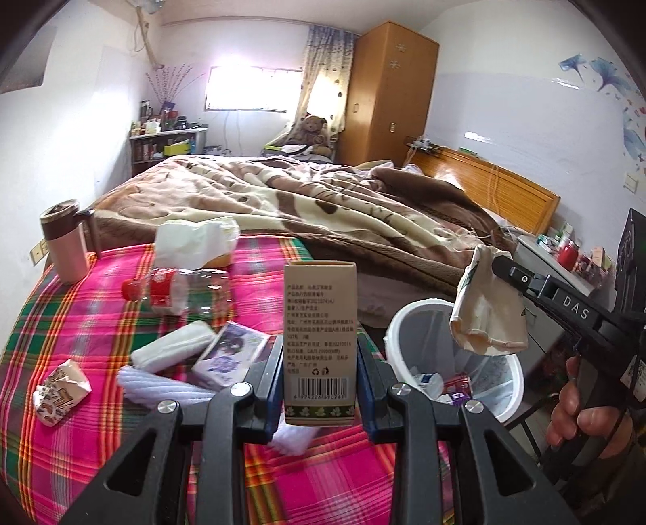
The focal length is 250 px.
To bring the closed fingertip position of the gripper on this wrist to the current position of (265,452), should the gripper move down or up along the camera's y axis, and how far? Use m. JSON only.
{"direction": "down", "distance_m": 0.118}

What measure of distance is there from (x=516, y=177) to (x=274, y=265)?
1465 mm

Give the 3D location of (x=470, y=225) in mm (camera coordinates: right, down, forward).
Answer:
(663, -235, 931)

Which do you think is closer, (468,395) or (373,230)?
(468,395)

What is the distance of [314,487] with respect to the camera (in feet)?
0.503

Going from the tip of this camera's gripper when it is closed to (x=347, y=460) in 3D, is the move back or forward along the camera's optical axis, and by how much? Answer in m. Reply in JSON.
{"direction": "forward", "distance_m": 0.049}

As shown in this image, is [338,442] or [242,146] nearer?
[338,442]

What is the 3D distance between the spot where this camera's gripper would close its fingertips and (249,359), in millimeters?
116

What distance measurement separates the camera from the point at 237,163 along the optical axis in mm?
1217

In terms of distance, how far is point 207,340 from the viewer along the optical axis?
0.246 m

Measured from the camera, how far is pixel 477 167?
1291mm

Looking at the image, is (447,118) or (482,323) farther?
(447,118)

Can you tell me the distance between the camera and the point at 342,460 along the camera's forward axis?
17.9 centimetres

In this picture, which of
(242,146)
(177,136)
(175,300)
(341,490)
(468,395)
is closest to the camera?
(341,490)

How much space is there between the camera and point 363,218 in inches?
29.73

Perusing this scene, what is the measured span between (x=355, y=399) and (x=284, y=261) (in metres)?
0.357

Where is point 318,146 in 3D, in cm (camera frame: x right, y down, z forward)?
(-0.4, -135.8, 229.7)

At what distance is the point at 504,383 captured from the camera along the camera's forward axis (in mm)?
295

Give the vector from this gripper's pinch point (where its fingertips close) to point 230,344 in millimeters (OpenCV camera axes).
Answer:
(-87, 29, 98)

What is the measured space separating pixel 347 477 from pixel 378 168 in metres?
1.355

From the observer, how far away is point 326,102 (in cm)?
214.7

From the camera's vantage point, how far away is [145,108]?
1.547 meters

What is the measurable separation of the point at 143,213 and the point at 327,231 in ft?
1.811

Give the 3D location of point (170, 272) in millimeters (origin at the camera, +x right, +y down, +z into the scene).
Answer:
(-182, -8, 267)

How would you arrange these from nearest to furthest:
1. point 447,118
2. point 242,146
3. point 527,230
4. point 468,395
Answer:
point 468,395, point 527,230, point 447,118, point 242,146

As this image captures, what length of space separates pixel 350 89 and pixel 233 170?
1.825 metres

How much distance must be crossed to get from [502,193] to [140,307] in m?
1.671
